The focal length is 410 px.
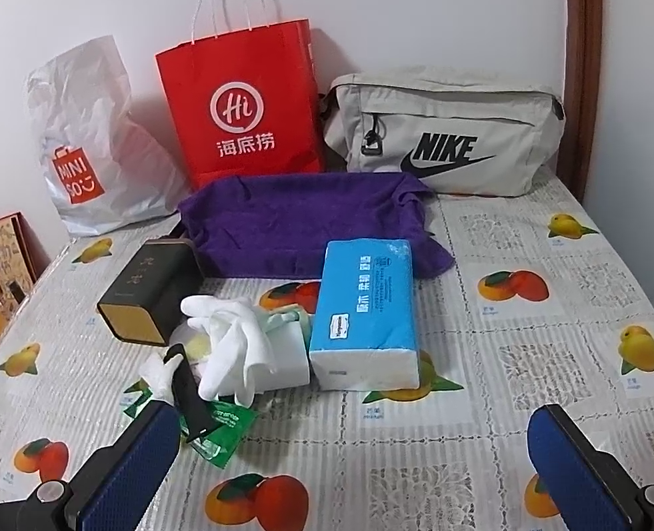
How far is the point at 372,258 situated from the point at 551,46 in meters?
0.597

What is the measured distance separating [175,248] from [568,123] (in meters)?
0.736

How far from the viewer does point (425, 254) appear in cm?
46.2

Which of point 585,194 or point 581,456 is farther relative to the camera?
point 585,194

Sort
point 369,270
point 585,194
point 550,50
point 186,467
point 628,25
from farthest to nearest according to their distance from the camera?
point 585,194, point 550,50, point 628,25, point 369,270, point 186,467

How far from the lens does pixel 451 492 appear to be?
0.259 m

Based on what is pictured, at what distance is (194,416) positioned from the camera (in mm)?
301

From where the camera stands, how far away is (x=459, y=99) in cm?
55.3

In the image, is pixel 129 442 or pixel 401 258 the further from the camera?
pixel 401 258

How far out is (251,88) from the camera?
0.580 m

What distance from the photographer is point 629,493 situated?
0.057 meters

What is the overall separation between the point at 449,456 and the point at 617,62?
0.691 meters

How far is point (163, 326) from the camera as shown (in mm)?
421

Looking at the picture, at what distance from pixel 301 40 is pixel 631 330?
0.578 meters

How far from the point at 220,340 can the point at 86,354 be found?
0.831ft

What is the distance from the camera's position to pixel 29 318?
505 millimetres

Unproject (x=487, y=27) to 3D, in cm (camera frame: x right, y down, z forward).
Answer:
(27.9, -43.5, 61.1)

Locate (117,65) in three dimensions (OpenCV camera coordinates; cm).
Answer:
(-33.2, -31.6, 53.1)

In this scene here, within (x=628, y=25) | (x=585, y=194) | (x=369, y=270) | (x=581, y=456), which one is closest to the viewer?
(x=581, y=456)

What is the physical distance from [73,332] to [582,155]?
0.927 metres

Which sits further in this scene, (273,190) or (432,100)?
(273,190)

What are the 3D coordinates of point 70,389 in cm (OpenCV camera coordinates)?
(-29.4, 13.5, 38.6)

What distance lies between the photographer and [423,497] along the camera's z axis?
0.856 ft
